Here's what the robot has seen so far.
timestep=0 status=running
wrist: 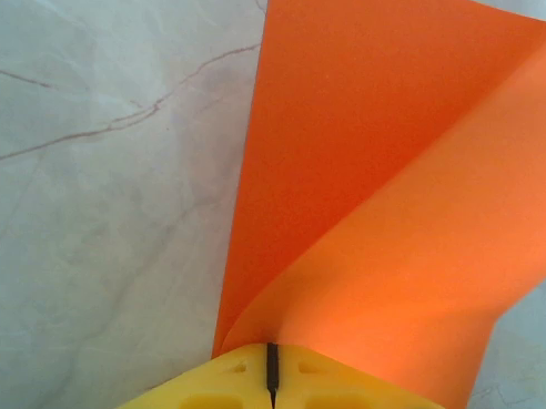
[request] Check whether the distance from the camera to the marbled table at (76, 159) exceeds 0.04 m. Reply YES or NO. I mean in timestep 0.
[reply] YES
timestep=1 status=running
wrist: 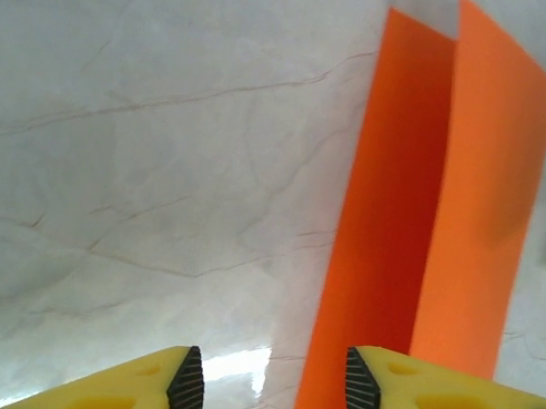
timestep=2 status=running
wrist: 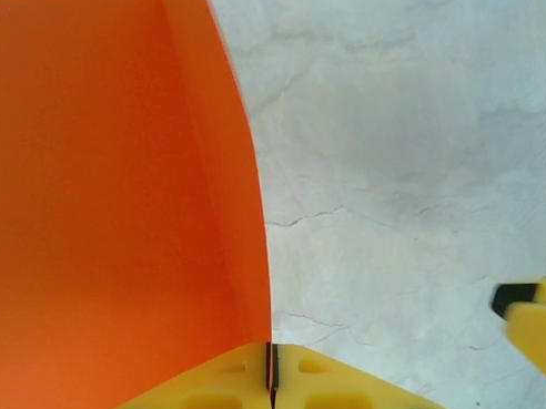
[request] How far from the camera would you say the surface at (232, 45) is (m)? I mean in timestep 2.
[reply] 0.265
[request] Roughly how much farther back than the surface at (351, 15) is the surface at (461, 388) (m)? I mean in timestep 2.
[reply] 0.068
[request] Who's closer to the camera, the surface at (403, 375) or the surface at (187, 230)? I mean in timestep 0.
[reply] surface at (187, 230)
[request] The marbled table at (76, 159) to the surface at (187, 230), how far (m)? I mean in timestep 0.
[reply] 0.022
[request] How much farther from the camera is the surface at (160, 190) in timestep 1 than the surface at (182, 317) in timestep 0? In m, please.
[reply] 0.040
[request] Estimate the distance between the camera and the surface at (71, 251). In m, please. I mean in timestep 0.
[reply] 0.068
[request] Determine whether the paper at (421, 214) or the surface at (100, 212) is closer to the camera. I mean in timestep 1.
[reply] surface at (100, 212)
